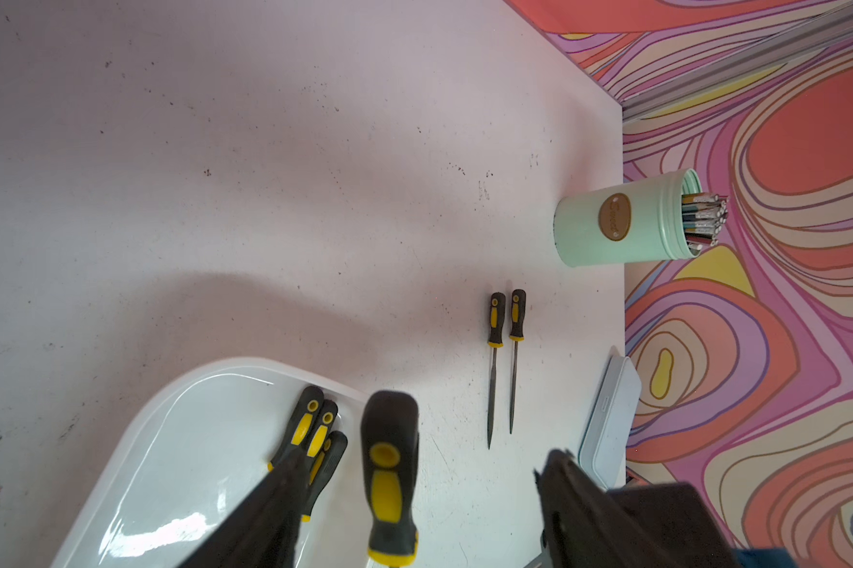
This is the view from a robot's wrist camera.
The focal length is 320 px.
In the left-right direction, the black-and-yellow handle at (497, 300) is displaced from the claw by 0.088 m right.
Measured along the approach axis, the fingertips are short of the mint-green cup at (620, 224) by 0.342 m.
The approach depth from the fingertips to the black-and-yellow handle at (497, 300) is about 0.272 m.
